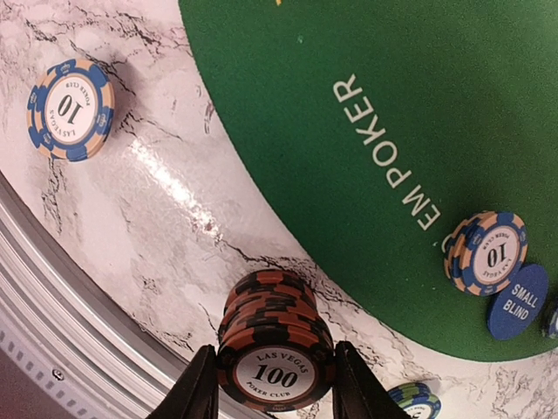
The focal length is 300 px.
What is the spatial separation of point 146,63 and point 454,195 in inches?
5.54

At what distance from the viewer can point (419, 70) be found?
4.01 inches

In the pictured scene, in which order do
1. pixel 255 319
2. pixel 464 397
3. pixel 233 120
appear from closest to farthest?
pixel 255 319 < pixel 233 120 < pixel 464 397

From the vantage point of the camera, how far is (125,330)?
13.9cm

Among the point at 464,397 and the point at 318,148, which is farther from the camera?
the point at 464,397

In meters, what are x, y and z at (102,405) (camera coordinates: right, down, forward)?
(-0.120, 0.140, 0.158)

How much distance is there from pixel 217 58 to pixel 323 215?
0.241 feet

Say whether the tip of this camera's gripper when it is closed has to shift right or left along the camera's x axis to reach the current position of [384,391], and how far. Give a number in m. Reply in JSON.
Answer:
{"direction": "right", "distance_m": 0.026}

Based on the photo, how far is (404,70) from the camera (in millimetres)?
102

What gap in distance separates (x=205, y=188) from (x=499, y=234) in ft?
0.41

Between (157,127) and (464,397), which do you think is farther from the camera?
(464,397)

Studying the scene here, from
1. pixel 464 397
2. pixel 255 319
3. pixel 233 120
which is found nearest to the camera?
pixel 255 319

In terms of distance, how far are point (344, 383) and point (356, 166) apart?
7.7cm

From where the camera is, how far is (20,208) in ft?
0.41

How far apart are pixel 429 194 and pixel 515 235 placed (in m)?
0.05

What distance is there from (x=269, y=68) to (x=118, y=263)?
108 mm

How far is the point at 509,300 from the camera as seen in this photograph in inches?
4.80

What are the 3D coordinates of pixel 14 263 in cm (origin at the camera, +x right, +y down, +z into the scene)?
(-15.5, 3.3, 13.3)

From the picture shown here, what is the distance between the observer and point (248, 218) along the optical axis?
12.0 cm

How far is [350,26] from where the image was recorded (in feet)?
0.32

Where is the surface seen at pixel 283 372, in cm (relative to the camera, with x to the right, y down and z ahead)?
(0.4, 4.9, 8.1)

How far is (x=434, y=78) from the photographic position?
10.2cm

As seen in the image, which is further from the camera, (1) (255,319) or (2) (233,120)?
(2) (233,120)

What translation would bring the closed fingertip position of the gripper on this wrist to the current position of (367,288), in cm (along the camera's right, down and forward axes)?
(4.1, -1.6, 3.1)

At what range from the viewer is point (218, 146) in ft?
0.37

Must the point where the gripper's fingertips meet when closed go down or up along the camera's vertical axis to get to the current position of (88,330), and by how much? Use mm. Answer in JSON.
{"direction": "down", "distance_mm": 19}

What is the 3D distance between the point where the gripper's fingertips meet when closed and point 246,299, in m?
0.02
